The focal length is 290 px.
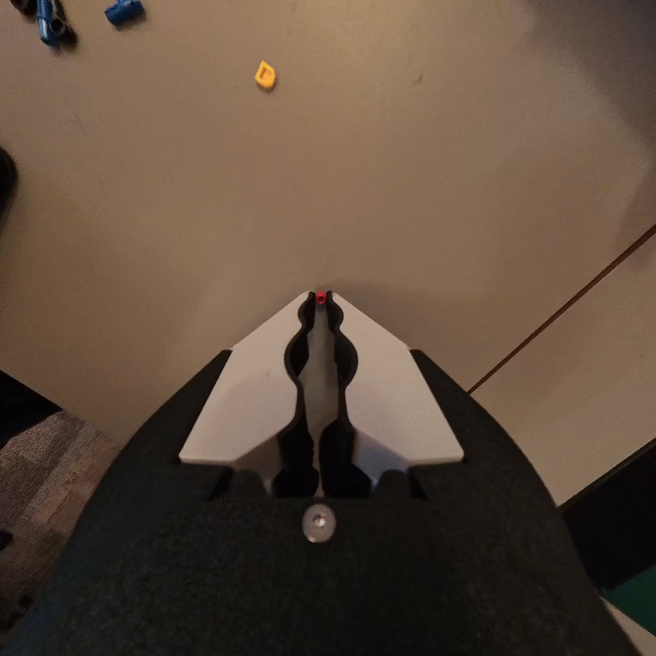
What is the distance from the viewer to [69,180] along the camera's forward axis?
0.14 meters

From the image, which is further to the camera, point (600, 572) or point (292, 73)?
point (600, 572)

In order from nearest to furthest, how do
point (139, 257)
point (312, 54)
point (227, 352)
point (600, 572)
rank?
point (227, 352), point (312, 54), point (139, 257), point (600, 572)

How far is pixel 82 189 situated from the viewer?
14.3cm

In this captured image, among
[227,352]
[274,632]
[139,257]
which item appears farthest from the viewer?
[139,257]

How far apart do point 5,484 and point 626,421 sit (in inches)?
68.40

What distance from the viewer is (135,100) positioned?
0.431 ft

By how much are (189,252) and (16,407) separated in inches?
14.18

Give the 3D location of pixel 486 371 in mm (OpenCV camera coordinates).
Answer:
(95, 26, 174)

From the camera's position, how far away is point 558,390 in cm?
17.8

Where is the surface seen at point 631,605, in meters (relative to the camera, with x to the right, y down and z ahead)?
(0.242, 0.220, 0.234)

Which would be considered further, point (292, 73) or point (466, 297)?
point (466, 297)

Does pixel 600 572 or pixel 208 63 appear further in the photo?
pixel 600 572

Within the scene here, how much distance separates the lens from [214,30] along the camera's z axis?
0.12 metres

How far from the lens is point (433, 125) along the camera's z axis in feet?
0.44

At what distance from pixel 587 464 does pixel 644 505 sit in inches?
2.24

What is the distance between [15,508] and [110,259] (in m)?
1.62

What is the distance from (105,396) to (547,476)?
11.59 inches

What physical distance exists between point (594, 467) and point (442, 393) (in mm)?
202

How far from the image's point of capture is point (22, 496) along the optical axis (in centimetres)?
109.1

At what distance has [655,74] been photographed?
0.422ft

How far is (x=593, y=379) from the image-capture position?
176 mm

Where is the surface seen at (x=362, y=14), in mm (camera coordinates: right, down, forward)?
(15, -136, 122)
